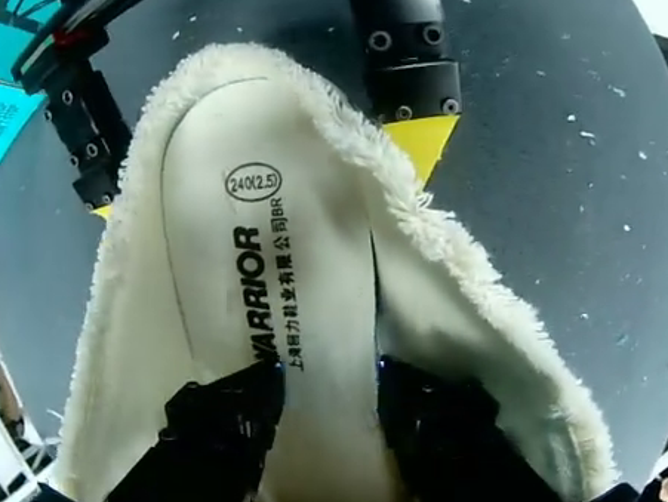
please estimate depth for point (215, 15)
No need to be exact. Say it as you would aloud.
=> Ten centimetres
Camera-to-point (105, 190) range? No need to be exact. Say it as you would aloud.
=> Eight centimetres
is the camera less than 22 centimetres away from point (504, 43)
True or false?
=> True
